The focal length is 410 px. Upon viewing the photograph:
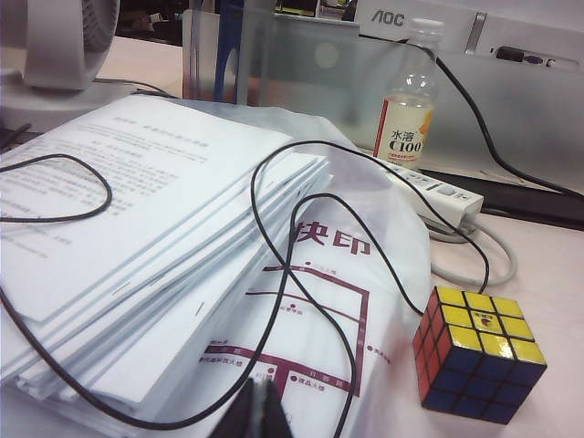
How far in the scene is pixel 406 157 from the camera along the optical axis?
54.5cm

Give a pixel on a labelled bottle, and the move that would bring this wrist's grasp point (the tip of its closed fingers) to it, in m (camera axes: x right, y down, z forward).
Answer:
(403,118), offset (0.140, -0.166, 0.427)

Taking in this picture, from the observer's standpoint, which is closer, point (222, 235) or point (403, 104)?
point (222, 235)

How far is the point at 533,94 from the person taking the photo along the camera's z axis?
59.5cm

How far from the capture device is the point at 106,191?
294mm

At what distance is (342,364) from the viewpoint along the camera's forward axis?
258 mm

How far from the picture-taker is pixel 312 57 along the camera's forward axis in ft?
1.974

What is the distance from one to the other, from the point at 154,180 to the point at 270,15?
345 mm

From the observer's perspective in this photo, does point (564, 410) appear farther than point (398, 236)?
No

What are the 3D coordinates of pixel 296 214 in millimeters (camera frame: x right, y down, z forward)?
(-3, -4, 346)

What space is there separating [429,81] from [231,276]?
1.271ft

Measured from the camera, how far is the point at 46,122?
0.510 metres

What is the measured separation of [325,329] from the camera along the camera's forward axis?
0.277 metres

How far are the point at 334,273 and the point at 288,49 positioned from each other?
39.9 cm

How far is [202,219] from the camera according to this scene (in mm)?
278

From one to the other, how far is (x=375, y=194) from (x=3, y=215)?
313 millimetres

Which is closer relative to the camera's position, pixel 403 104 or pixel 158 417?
pixel 158 417

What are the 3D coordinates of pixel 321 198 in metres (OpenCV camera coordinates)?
(0.022, -0.022, 0.418)
